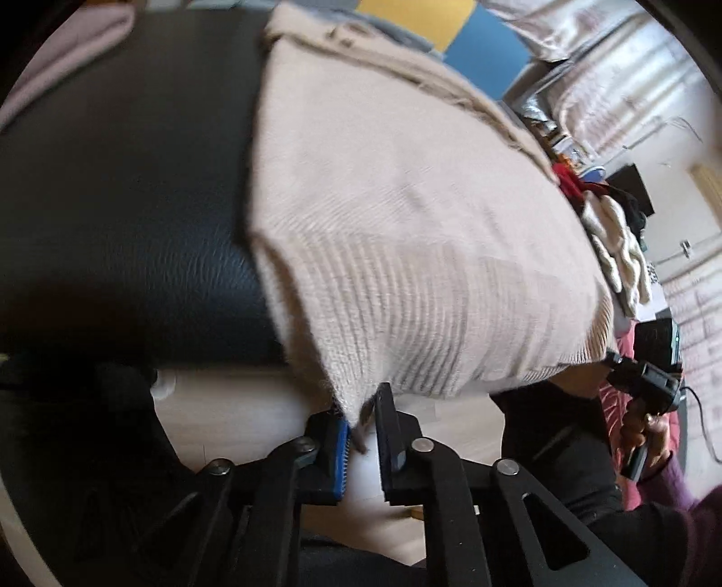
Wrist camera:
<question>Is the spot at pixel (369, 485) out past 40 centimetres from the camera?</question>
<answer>yes</answer>
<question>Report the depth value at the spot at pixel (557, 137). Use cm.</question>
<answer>97 centimetres</answer>
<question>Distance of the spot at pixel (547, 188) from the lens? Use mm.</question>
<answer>285 millimetres</answer>
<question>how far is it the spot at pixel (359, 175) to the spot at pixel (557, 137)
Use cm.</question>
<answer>163 centimetres</answer>
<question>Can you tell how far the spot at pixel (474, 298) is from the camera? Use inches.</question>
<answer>5 inches</answer>
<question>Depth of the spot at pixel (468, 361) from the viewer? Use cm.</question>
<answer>13 centimetres</answer>
